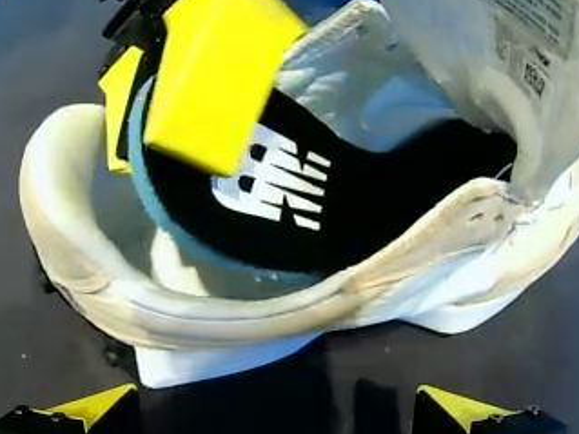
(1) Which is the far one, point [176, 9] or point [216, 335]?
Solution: Point [216, 335].
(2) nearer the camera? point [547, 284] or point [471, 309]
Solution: Point [471, 309].
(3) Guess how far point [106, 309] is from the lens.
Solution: 90 mm.
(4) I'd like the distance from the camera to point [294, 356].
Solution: 174 mm.
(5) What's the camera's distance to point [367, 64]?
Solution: 128 mm.
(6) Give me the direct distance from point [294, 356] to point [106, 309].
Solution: 107 mm.
